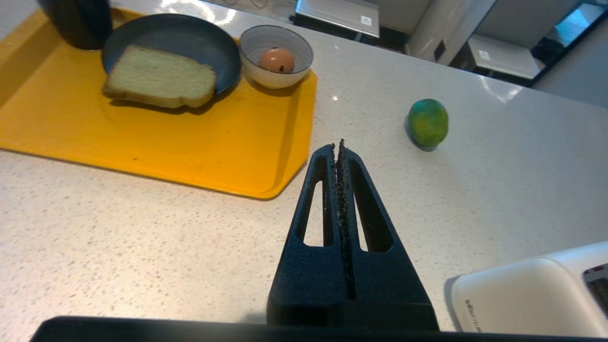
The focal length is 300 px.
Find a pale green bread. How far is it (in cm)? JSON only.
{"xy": [161, 76], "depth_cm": 42.4}
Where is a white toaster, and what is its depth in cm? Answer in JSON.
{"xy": [532, 295], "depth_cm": 27.2}
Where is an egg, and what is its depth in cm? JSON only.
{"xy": [277, 60], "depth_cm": 48.3}
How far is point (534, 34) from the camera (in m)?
1.905
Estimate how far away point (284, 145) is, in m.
0.439
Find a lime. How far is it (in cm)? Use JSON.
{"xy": [428, 122], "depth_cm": 47.4}
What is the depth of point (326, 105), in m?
0.513
